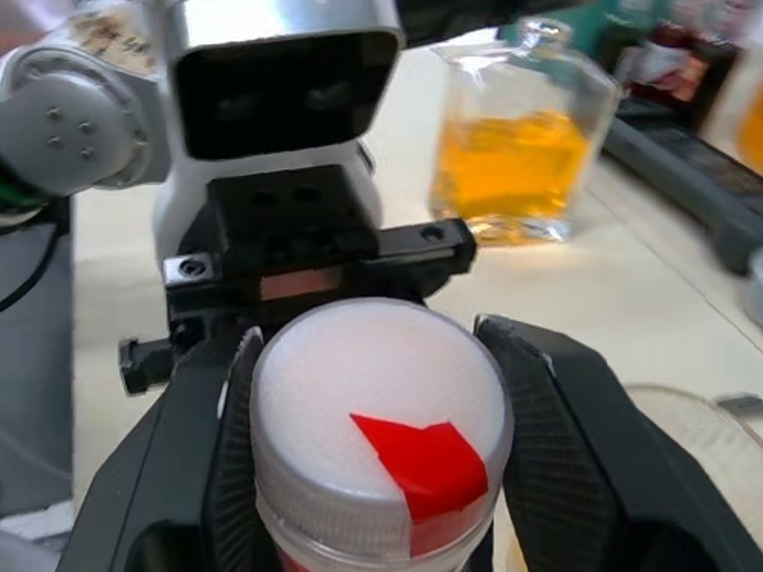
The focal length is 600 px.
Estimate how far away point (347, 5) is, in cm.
9.7
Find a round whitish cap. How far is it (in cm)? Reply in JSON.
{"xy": [383, 429], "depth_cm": 7.5}
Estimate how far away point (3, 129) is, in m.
0.22
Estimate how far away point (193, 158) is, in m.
0.13
